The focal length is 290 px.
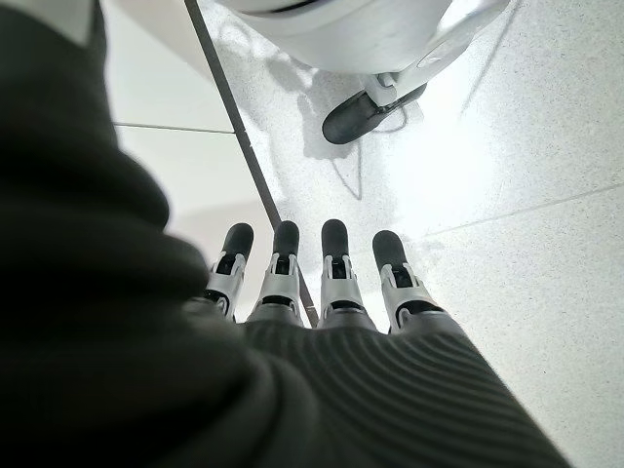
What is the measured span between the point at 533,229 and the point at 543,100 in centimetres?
19.7

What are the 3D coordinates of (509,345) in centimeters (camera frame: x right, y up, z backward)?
(40.4, -20.1, -53.1)

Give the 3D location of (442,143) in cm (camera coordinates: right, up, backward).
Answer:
(26.0, 15.6, -49.2)

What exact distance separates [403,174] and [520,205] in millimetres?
188

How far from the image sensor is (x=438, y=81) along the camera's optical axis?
47.2 centimetres

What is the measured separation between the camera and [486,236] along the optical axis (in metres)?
0.50

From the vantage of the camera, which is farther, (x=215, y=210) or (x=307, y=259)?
(x=307, y=259)

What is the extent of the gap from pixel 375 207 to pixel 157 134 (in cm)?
39.2

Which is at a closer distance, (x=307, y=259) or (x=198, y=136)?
(x=198, y=136)

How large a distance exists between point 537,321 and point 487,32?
479mm

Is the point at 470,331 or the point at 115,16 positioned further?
the point at 470,331

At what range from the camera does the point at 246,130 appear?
0.58 metres

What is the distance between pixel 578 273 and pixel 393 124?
0.39 m

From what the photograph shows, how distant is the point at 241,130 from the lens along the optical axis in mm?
558

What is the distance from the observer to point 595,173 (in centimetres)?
42.7

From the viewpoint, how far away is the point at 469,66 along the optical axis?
0.45 m

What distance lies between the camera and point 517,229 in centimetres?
48.2

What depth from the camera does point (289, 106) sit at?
57.4cm

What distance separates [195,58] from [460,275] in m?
0.59

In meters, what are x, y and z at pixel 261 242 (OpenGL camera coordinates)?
(-0.046, -0.011, -0.503)

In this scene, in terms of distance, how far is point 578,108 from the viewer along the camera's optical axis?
415mm
